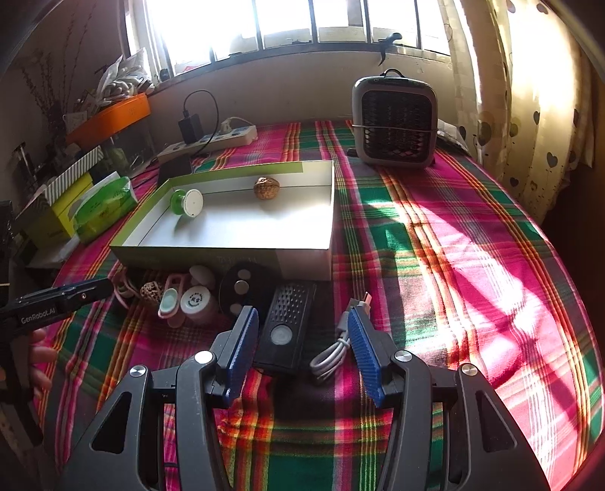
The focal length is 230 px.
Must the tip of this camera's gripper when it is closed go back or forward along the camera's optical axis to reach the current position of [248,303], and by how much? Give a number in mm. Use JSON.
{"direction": "forward", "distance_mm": 28}

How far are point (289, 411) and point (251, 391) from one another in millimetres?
27

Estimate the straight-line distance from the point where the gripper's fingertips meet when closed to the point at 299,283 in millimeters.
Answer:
35

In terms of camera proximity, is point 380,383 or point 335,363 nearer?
point 380,383

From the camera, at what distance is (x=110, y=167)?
0.454 meters

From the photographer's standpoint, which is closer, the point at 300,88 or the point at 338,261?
the point at 338,261

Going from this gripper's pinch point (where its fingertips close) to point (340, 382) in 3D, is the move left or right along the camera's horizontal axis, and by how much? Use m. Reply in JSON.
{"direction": "right", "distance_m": 0.023}

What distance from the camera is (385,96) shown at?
232 millimetres

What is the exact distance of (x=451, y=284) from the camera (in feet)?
0.533

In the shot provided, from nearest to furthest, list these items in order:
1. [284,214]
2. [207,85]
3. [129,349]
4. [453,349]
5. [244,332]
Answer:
[244,332] → [453,349] → [129,349] → [284,214] → [207,85]

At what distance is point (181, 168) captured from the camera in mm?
389

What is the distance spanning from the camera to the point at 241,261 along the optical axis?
6.87 inches

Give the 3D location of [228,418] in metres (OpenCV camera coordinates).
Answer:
(-0.046, 0.104, 0.114)

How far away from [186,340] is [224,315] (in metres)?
0.037

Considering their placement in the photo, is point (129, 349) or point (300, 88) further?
point (300, 88)

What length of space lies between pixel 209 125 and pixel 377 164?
1.693 feet

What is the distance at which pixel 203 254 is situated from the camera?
176 mm

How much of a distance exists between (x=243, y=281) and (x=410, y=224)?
0.167 meters

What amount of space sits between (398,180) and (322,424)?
0.933 ft

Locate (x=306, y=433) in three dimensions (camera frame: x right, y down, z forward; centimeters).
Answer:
(0.3, 10.3, 10.5)

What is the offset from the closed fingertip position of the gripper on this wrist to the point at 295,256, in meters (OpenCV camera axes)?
(-0.005, -0.035, 0.034)

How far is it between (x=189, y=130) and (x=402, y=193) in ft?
1.563

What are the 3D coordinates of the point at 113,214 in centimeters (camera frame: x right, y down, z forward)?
(-31.7, -6.6, 29.4)

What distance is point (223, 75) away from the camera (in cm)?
46.4

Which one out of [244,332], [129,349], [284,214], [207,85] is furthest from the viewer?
[207,85]

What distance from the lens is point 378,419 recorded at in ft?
0.345

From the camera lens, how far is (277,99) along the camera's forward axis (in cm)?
51.5
